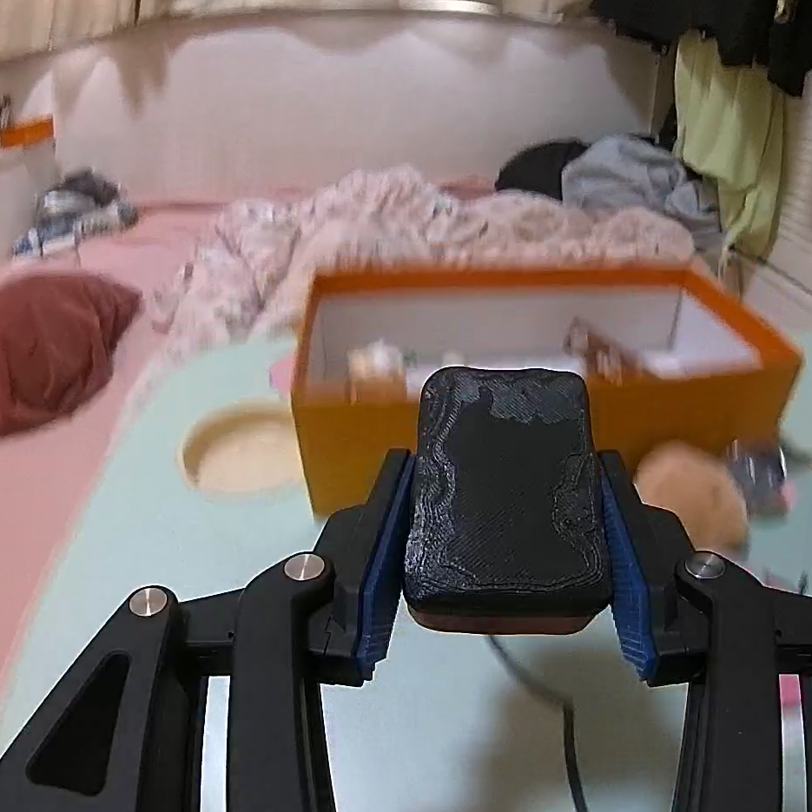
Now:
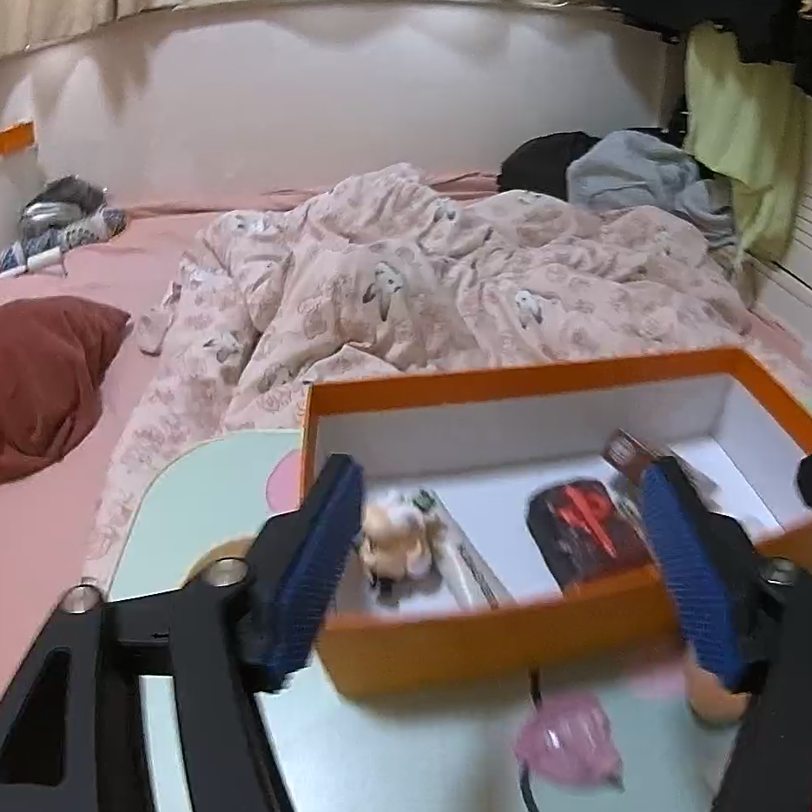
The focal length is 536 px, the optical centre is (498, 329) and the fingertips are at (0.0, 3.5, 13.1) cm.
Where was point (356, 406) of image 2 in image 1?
[353, 287]
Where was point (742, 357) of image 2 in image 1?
[692, 274]
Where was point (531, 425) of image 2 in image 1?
[503, 324]
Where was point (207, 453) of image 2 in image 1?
[207, 362]
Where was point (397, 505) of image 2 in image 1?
[382, 350]
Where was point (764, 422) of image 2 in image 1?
[709, 325]
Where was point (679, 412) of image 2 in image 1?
[637, 326]
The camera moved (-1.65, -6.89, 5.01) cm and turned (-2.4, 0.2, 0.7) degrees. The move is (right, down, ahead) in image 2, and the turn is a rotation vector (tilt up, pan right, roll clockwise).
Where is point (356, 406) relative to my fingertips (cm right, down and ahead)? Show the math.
In image 1: (353, 287)
Lens distortion: small
With the camera's turn undone = (353, 287) rotated by (2.4, -0.2, -0.7) degrees = (350, 266)
Shift in y = 266 − 406 = -140 px
Pixels from centre = 266 − 329 = -63 px
Depth = (focal length × move down − pixels from centre × move ahead) ÷ shift = (536 × (-6.89) − (-63) × 5.01) ÷ (-140) = (-3693.04 − (-315.63)) ÷ (-140) = -3377.41 ÷ (-140) = 24.1 cm
Right of the camera ≈ -6.6 cm
Down from the camera ≈ 3.5 cm
Offset = (right, down, depth) − fingertips = (-6.6, 3.5, 24.1) − (0.0, 3.5, 13.1) = (-6.6, 0.0, 11.0) cm
Between the fingers? no
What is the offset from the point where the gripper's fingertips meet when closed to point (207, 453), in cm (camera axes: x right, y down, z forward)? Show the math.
In image 1: (207, 362)
Lens distortion: too large to triangulate
Depth by eye ≈ 27.5 cm
Right of the camera ≈ -17.1 cm
Down from the camera ≈ 7.3 cm
Offset = (right, down, depth) − fingertips = (-17.1, 7.3, 27.5) − (0.0, 3.5, 13.1) = (-17.1, 3.8, 14.4) cm
Between the fingers? no
